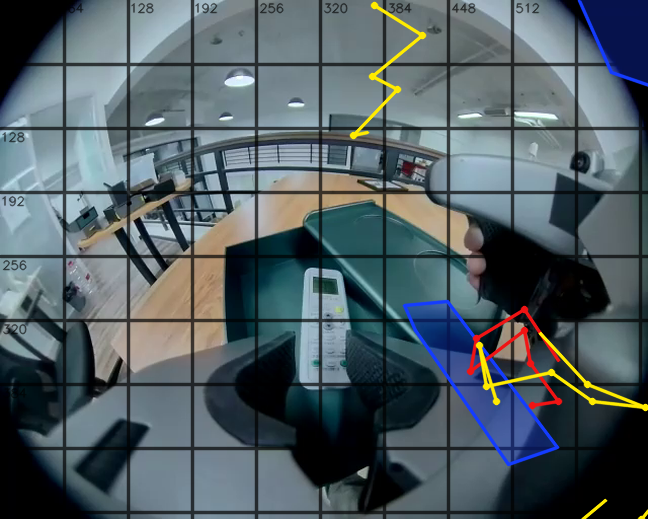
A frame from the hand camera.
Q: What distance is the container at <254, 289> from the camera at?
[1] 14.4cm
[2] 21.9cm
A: 2
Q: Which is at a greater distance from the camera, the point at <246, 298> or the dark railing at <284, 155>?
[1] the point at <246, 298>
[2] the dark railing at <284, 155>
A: 2
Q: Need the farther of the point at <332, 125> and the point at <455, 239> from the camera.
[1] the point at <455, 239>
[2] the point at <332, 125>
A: 2
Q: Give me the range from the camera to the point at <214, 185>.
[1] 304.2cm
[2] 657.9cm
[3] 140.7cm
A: 2
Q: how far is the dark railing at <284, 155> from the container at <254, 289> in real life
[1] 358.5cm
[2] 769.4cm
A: 2
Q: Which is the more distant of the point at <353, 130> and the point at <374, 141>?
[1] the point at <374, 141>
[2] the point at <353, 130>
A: 2
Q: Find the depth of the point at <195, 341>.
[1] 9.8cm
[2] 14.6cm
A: 2
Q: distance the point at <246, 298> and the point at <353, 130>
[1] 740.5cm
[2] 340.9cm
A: 1
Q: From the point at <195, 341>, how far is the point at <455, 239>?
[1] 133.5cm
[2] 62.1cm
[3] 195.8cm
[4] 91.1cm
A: 2
